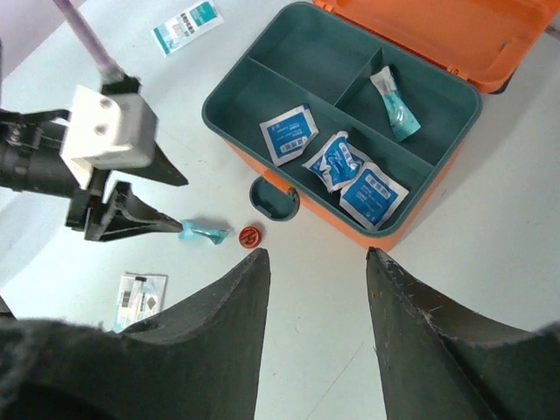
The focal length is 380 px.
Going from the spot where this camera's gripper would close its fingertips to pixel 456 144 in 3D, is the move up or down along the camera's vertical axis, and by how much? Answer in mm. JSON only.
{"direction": "up", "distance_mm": 70}

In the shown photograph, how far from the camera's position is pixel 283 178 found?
32.1 cm

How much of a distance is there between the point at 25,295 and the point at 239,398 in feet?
1.75

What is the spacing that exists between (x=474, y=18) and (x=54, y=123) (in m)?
0.40

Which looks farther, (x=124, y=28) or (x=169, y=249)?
(x=124, y=28)

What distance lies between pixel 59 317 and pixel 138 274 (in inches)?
4.57

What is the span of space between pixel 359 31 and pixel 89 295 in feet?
1.44

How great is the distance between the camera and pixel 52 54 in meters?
0.62

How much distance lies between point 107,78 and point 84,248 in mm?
326

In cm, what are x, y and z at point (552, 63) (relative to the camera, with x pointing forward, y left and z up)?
(41.0, -32.2, 17.4)

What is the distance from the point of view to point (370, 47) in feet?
1.13

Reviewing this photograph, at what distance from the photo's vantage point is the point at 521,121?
403mm

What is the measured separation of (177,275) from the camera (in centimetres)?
46.8

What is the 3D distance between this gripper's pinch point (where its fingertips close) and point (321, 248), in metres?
0.28

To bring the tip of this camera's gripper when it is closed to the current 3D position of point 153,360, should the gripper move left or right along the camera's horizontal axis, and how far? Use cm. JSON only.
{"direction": "left", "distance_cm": 3.1}

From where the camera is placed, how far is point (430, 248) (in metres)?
0.39

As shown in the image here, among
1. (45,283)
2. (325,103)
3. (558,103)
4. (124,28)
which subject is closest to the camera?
(325,103)

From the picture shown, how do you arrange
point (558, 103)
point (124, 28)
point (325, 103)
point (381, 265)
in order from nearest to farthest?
point (381, 265) → point (325, 103) → point (558, 103) → point (124, 28)

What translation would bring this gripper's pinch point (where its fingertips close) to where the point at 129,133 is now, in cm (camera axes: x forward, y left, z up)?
(9.8, 10.9, 6.6)

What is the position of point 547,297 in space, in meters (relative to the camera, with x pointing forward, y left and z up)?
(0.350, -0.269, -0.089)

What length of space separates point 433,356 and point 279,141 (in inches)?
12.33

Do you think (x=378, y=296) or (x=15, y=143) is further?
(x=15, y=143)

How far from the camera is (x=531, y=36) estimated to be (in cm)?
32.8

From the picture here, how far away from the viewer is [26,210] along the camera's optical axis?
1.824ft

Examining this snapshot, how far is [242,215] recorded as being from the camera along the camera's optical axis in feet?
1.52

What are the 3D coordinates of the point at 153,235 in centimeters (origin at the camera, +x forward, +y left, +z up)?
(49.1, 15.7, -3.3)

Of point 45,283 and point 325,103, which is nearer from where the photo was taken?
point 325,103
